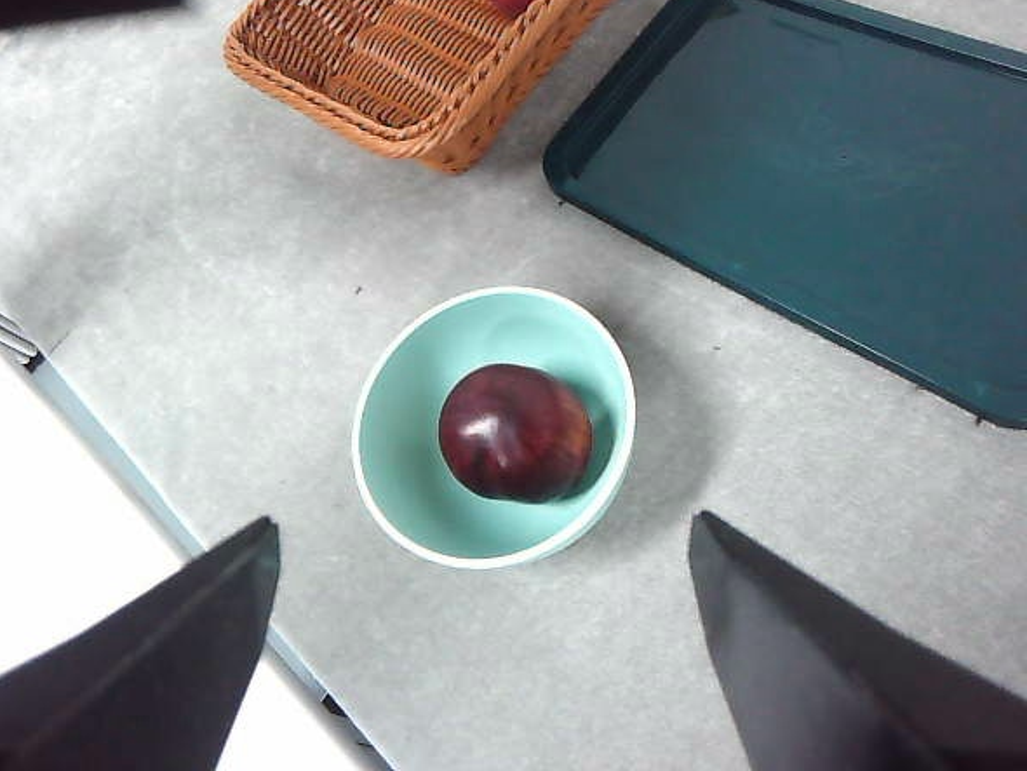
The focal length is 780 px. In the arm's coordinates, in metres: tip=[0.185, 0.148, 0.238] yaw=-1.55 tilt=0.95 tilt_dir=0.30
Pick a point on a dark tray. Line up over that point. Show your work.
Dark tray: pixel (818, 164)
Spot straight below the gripper: (690, 701)
Offset right in the image: about 0.091 m
Offset up in the image: about 0.229 m
Image right, in the arm's axes = (cos(yaw), sin(yaw)) = (cos(-1.55), sin(-1.55)) = (0.021, -1.000)
Image up, in the arm's axes = (-sin(yaw), cos(yaw)) = (1.000, 0.021)
Move = offset right * image right + offset up * image up = 0.091 * (0.021, -1.000) + 0.229 * (1.000, 0.021) = (0.231, -0.086) m
Goal = tip + move = (0.185, 0.148) + (0.231, -0.086) = (0.416, 0.062) m
Length of the move = sqrt(0.231^2 + (-0.086)^2) = 0.246 m
Lined up to begin with (within 0.02 m)? 0.246 >= 0.02, so no
